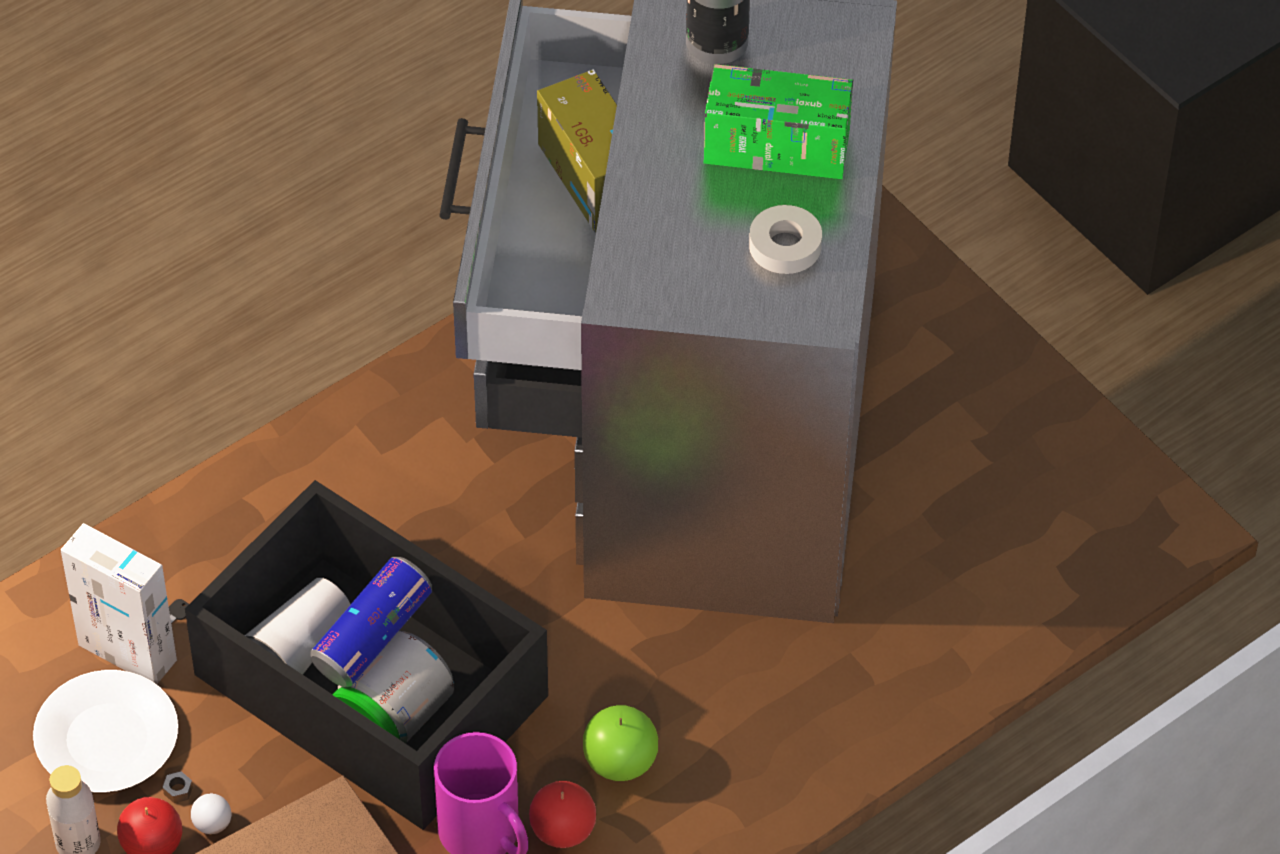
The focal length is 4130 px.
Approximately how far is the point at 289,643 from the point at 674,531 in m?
0.402

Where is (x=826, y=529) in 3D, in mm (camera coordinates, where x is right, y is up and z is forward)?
(185, -102, 4102)

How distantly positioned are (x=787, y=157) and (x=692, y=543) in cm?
42.4

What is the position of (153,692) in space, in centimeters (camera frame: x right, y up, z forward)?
(-49.0, -26.8, 416.0)

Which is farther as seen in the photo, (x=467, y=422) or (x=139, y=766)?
(x=467, y=422)

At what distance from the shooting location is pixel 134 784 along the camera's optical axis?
4093 mm

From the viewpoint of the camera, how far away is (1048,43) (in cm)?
523.2

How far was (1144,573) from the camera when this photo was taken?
4272 millimetres

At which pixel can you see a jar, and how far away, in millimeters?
(401,686), 4080 millimeters

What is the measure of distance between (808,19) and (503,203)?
0.355 meters

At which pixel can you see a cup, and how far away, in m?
[301,623], 4.148 m

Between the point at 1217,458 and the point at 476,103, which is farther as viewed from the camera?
the point at 476,103

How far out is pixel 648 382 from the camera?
394.3 cm

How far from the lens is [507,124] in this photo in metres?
4.078

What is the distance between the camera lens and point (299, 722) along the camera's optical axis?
4101mm

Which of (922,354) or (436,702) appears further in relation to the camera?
(922,354)

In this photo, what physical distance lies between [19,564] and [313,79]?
2.825 ft

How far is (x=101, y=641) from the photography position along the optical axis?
4174 millimetres

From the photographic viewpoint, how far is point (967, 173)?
17.968ft
